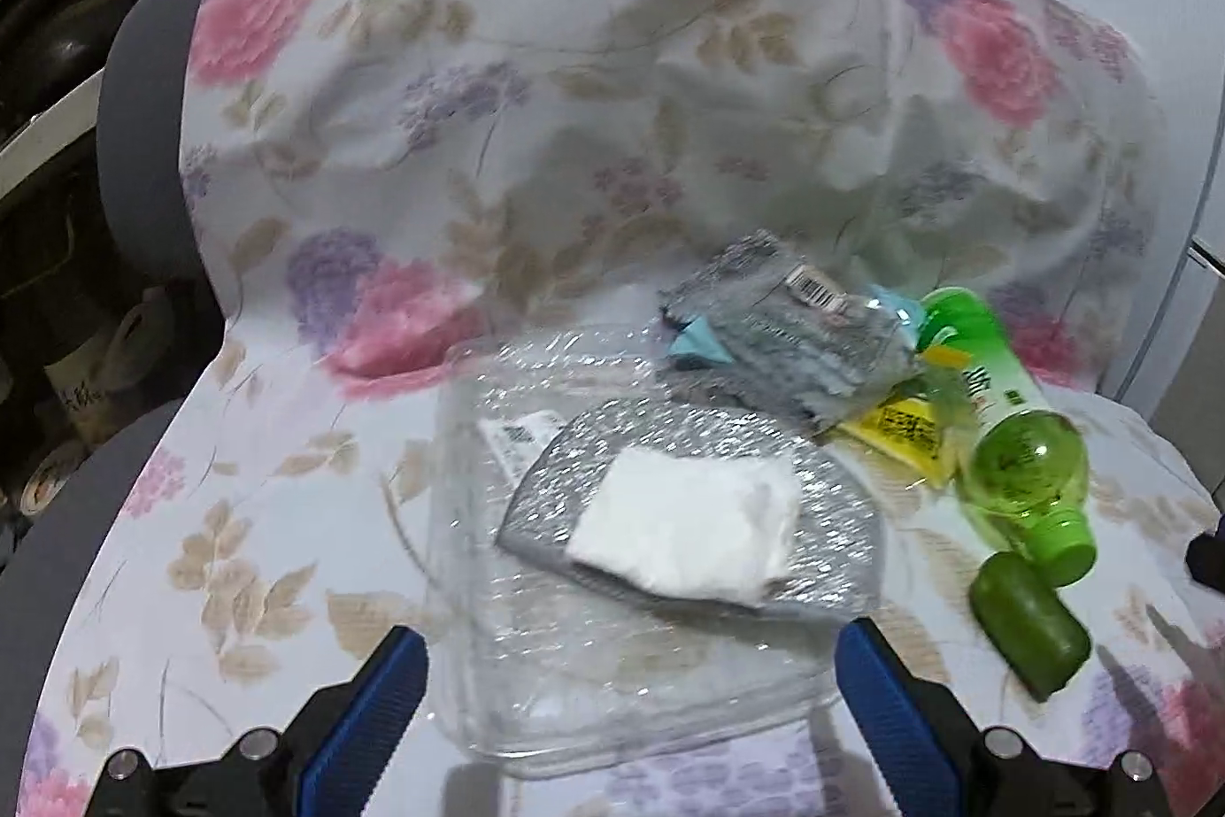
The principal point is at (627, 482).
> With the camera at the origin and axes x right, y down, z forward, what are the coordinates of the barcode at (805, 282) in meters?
[0.106, -0.123, 0.300]
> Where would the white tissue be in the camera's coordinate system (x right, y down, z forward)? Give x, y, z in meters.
[0.015, 0.012, 0.175]
